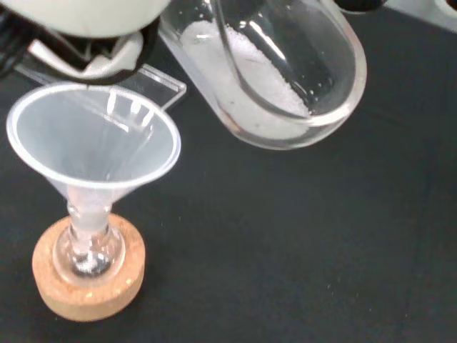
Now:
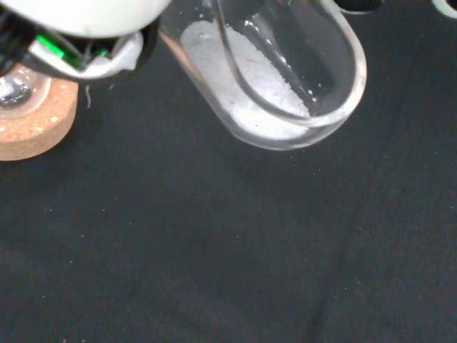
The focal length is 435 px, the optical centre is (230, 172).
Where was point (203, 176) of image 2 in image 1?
[251, 317]
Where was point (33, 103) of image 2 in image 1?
[113, 274]
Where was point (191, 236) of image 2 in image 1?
out of view
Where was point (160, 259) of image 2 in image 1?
out of view
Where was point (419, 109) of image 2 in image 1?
[441, 232]
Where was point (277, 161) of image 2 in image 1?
[315, 296]
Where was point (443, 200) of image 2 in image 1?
out of view
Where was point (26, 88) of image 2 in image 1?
[107, 262]
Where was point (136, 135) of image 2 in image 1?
[192, 288]
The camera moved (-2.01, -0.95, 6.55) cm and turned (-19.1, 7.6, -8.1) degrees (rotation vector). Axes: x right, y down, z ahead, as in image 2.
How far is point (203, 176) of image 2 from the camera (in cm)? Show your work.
Match in image 1: (251, 317)
Lens distortion: small
Without the rotation = (251, 317) rotated by (19.1, -7.6, 8.1) degrees = (184, 165)
Shift in x = 184 - 203 = -19 px
Pixels from centre = 184 - 230 = -46 px
Depth = (focal length × move right - pixels from centre × move ahead) / shift = (435 × (-2.01) - (-46) × 6.55) / (-19) = (-874.35 - (-301.3)) / (-19) = -573.05 / (-19) = 30.2 cm
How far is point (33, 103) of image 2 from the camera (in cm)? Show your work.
Match in image 1: (113, 274)
Lens distortion: small
Without the rotation = (113, 274) rotated by (19.1, -7.6, 8.1) degrees = (47, 106)
Shift in x = 47 - 33 = 14 px
Pixels from centre = 47 - 230 = -183 px
Depth = (focal length × move right - pixels from centre × move ahead) / shift = (435 × (-2.01) - (-183) × 6.55) / 14 = (-874.35 - (-1198.65)) / 14 = 324.3 / 14 = 23.2 cm
